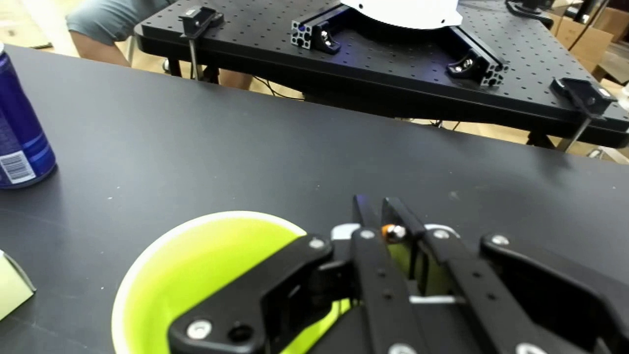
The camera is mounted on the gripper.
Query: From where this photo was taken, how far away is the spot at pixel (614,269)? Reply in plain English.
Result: The camera is 30.3cm from the spot at pixel (614,269).
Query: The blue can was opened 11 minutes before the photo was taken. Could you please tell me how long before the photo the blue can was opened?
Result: 11 minutes
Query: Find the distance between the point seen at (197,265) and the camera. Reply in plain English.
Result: 17.3cm or so.
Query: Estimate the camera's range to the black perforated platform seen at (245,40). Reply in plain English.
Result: 48.4cm from the camera.
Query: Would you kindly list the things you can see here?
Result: Gripper, yellow-green container, blue can, dark table, perforated platform, clamps
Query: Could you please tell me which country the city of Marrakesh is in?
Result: Morocco
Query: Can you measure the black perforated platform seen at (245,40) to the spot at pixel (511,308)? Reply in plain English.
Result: Best guess: 47.8cm.
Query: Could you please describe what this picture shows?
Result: A black robotic gripper reaches over a dark tabletop beside a round yellow-green container, with a black perforated platform clamped up in the background.
